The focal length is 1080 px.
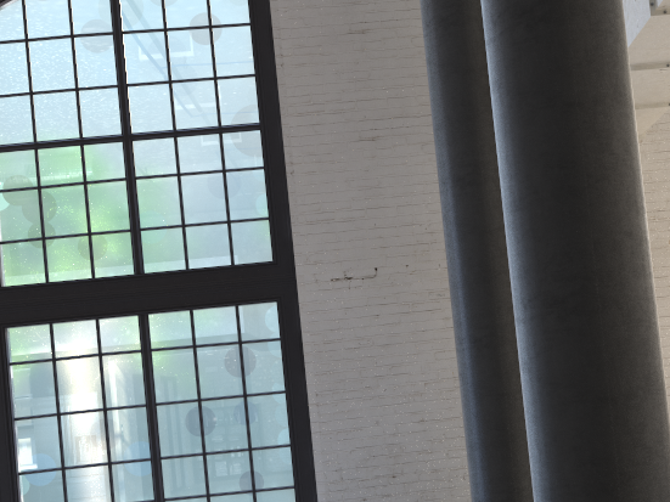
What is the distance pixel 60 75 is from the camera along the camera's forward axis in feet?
29.2

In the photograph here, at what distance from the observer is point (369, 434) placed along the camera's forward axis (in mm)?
8127

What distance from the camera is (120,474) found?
8.48 metres

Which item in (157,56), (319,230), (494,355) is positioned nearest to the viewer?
(494,355)

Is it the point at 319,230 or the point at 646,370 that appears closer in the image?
the point at 646,370

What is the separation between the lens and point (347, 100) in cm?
846

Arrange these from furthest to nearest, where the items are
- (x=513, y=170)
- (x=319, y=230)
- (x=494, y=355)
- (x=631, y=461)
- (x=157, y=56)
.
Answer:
(x=157, y=56) > (x=319, y=230) > (x=494, y=355) > (x=513, y=170) > (x=631, y=461)

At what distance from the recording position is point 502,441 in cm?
669

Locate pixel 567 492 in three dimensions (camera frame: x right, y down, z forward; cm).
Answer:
(81, 85, 368)

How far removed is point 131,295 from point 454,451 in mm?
2787

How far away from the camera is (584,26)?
3.83 meters

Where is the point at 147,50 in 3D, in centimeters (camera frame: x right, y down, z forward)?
(-147, -158, 890)

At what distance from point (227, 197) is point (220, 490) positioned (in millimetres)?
2309

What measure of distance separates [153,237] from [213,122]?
1.03 m

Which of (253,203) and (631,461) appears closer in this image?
(631,461)

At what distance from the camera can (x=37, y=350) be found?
8631mm

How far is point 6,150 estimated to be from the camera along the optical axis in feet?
29.0

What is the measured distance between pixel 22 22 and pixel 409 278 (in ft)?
12.1

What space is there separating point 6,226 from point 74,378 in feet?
4.29

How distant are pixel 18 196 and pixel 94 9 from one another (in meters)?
1.61

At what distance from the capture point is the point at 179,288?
8.59 metres

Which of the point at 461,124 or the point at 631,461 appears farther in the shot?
the point at 461,124

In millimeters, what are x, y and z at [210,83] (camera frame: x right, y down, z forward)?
(-975, -1327, 8848)
